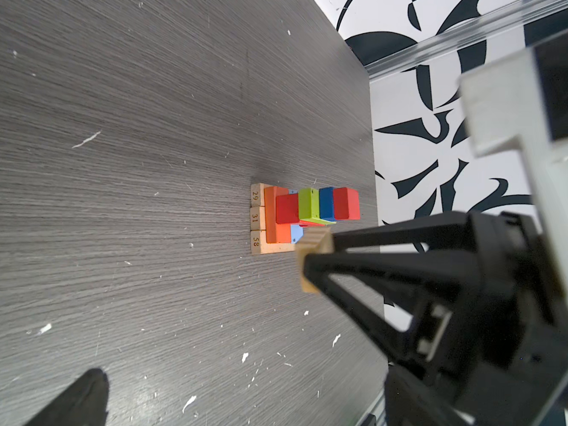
| the wood block tower forward offset from fingertips along the gripper's pointing direction | 0.198 m |
| lateral correction for the wood block tower | right |
